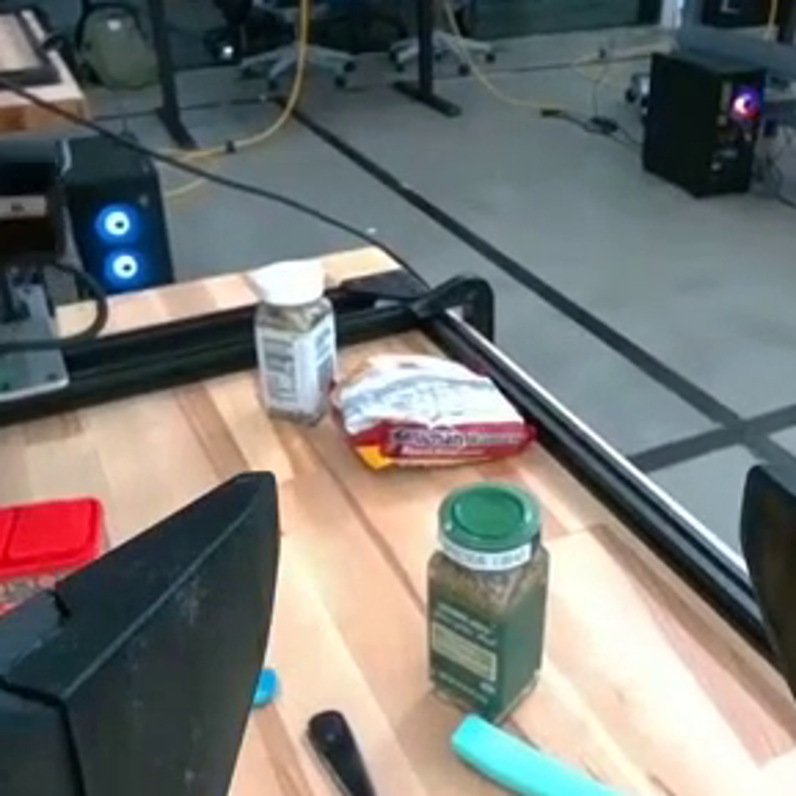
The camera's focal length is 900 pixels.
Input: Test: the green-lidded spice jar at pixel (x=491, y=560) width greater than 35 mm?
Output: yes
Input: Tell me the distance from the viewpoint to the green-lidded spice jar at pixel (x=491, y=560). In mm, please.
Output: 373
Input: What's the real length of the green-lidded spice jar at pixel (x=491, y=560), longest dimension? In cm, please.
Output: 11.0
